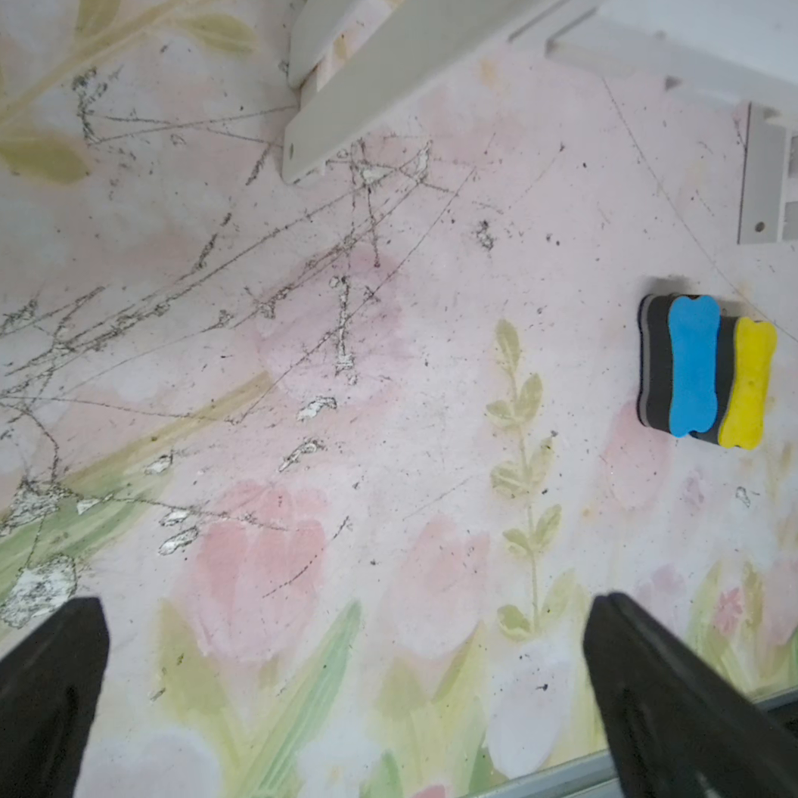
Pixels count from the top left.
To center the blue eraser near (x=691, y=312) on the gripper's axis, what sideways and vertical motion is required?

7.3 inches to the right, then 1.0 inches down.

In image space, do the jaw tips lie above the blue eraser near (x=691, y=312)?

No.

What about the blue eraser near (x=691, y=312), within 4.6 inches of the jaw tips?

No.

